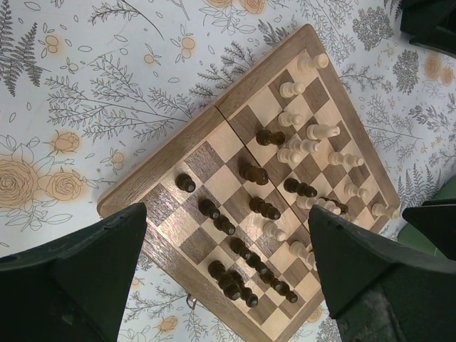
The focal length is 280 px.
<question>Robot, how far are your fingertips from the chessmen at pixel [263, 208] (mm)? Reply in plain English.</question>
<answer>135 millimetres.</answer>
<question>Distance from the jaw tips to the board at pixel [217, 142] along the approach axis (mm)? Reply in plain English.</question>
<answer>Estimated 118 millimetres.</answer>
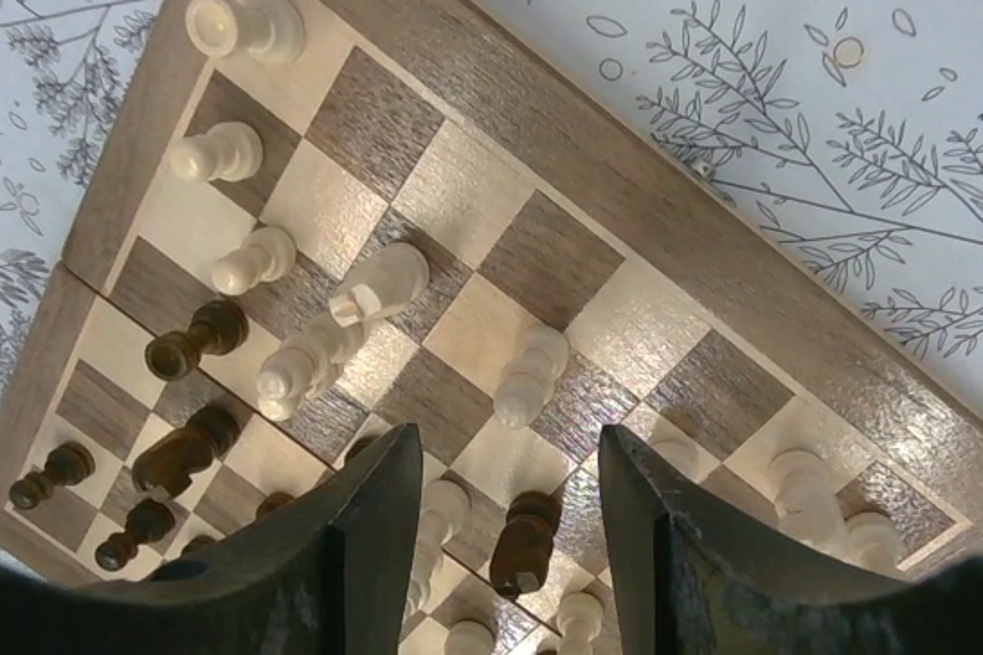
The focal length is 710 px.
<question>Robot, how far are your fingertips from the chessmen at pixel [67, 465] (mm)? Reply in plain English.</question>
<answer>193 millimetres.</answer>
